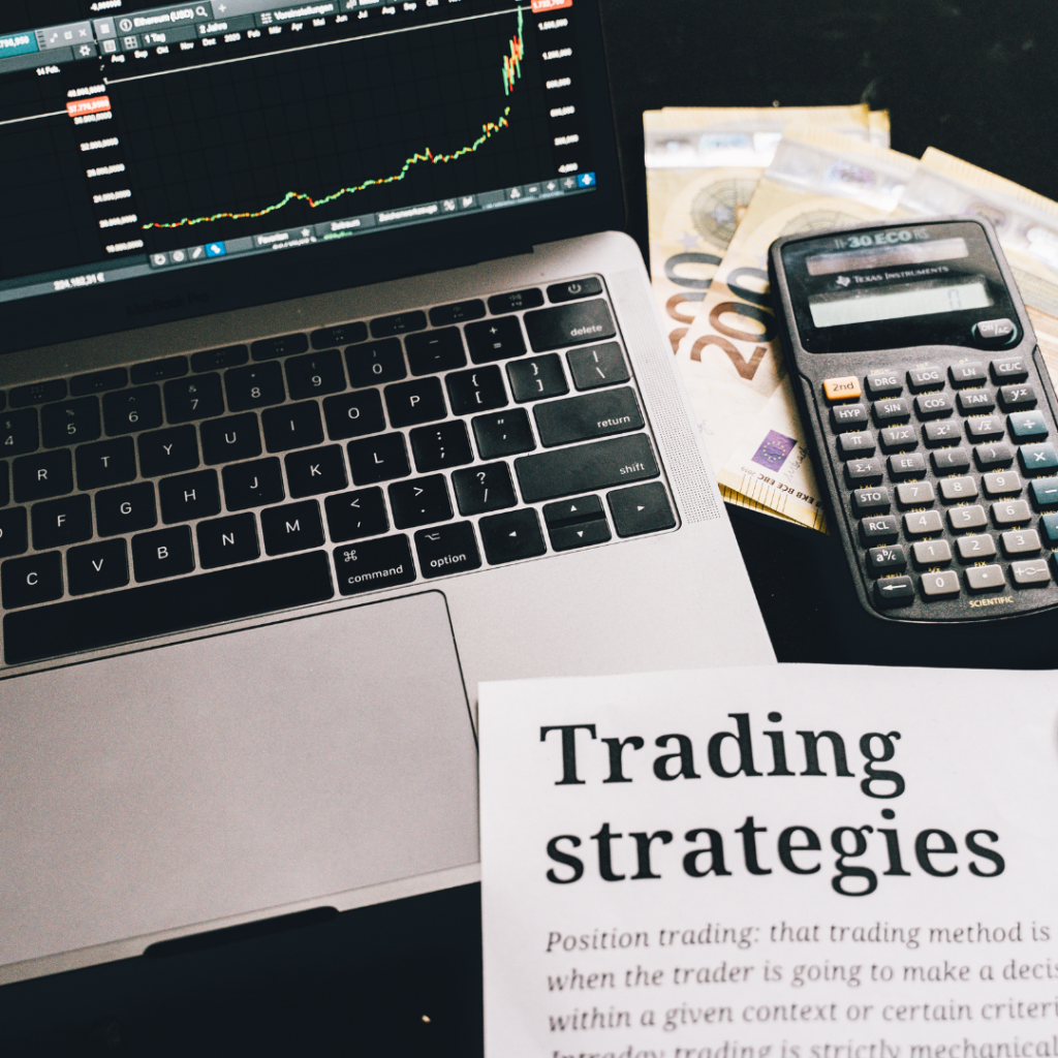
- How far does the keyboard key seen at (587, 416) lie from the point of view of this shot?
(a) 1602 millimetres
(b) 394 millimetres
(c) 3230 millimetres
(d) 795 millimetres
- b
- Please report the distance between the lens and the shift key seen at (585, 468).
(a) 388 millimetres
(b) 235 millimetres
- a
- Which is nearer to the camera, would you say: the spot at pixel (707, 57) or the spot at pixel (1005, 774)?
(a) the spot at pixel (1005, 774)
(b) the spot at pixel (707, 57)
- a
